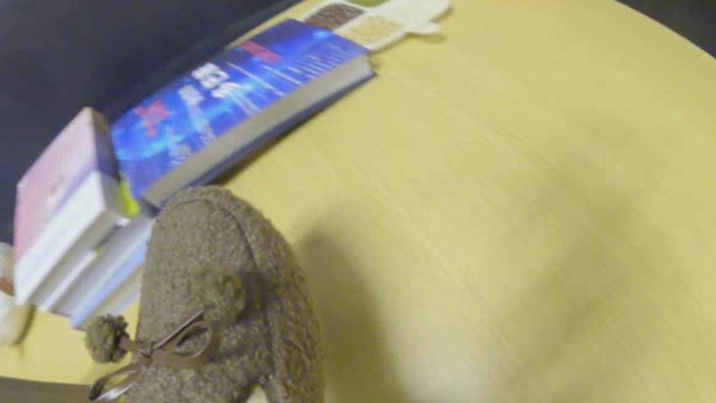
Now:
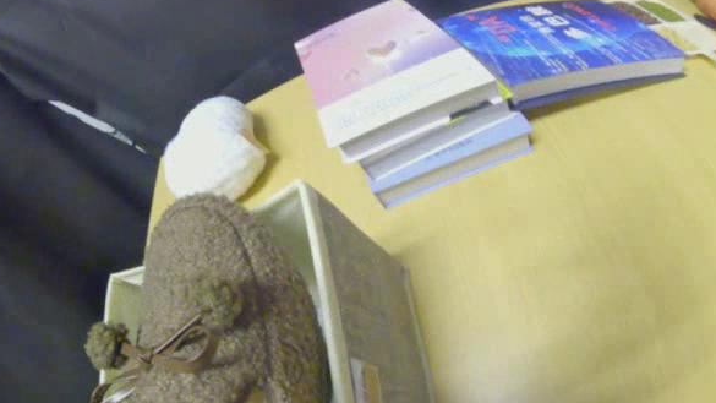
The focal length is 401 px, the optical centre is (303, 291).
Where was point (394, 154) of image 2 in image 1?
[71, 295]
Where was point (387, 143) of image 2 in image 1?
[61, 287]
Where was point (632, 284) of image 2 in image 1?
hidden
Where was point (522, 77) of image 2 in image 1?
[144, 185]
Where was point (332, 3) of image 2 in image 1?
[69, 113]
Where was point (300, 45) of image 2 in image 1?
[21, 186]
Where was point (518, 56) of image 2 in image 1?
[151, 155]
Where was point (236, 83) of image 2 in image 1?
hidden
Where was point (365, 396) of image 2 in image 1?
out of view
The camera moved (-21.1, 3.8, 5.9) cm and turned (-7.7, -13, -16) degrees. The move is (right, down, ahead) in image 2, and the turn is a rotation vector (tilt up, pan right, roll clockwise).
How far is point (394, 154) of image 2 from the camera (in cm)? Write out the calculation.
Match in image 1: (71, 295)
Lens distortion: too large to triangulate
Depth by eye ≈ 32.5 cm
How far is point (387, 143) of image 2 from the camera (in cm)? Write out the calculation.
Match in image 1: (61, 287)
Lens distortion: too large to triangulate
Depth by eye ≈ 31.3 cm
